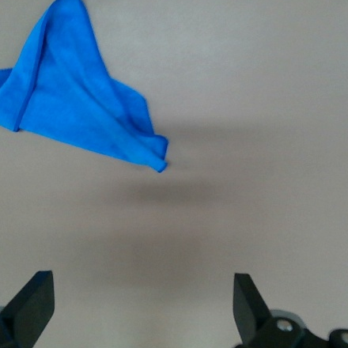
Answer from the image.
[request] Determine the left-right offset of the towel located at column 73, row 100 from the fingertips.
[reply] 4.9 inches left
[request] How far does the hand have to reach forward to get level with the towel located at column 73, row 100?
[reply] 12.1 inches
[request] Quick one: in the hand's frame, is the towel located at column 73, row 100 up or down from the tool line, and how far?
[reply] 5.0 inches up
